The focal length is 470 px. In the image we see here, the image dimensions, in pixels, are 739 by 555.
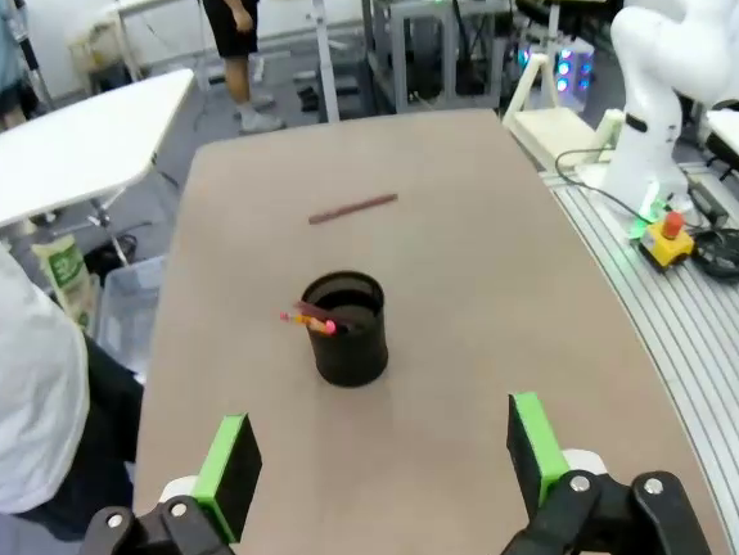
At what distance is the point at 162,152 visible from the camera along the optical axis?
271.2 centimetres

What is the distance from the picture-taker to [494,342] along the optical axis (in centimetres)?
51.9

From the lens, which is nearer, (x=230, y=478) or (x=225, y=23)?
(x=230, y=478)

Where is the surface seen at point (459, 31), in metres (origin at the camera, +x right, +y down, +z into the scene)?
(0.492, -1.359, 2.295)

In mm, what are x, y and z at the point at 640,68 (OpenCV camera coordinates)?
(468, -364, 656)

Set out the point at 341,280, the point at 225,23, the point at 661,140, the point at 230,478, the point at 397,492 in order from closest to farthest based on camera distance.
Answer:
the point at 230,478 < the point at 397,492 < the point at 341,280 < the point at 661,140 < the point at 225,23

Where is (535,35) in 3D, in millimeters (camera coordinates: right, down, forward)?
(953, -1405, 2328)

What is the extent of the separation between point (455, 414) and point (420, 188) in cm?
38.2

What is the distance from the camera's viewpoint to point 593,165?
93.1 cm

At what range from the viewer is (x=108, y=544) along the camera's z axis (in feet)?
0.270

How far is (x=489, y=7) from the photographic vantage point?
2.008 metres

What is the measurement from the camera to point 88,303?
1.715 m

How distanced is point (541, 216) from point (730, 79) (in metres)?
0.435

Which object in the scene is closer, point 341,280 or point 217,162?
point 341,280

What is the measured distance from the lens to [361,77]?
2436 millimetres

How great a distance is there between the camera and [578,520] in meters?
0.080

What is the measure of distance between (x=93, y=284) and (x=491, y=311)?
1.839 metres

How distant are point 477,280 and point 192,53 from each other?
4.025 m

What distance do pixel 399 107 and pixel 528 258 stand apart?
2080 mm

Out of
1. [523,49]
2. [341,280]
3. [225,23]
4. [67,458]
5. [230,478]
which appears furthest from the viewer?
[523,49]

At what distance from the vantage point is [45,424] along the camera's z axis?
0.520 metres

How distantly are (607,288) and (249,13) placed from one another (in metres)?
2.216

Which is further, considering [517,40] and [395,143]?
[517,40]
